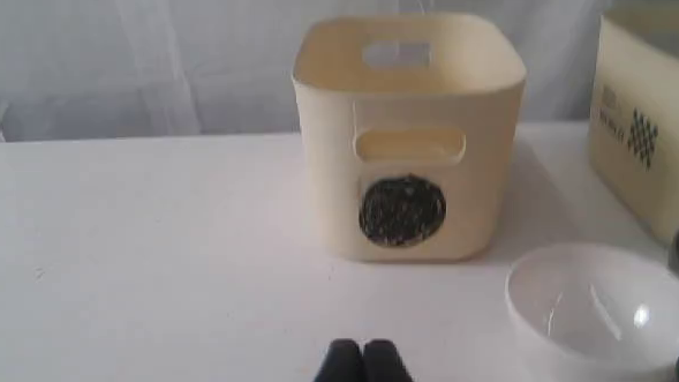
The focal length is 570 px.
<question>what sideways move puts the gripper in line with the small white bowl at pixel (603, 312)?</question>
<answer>6.7 in to the right, roughly.</answer>
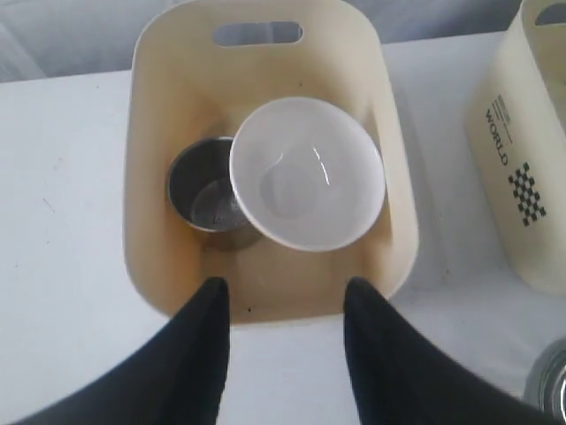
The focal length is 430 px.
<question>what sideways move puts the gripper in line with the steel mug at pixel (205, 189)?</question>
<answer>3.0 in to the left, roughly.</answer>
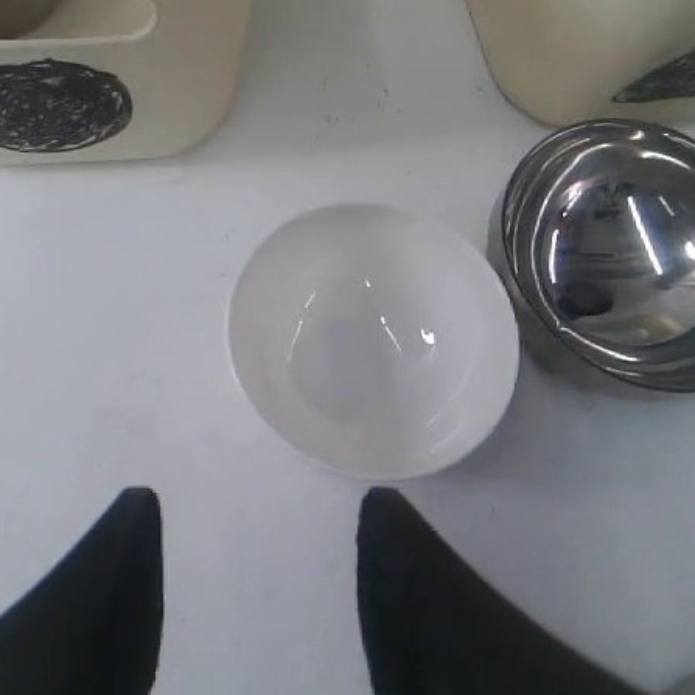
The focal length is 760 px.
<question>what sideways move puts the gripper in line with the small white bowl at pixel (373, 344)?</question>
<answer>2.1 in to the right, roughly.</answer>
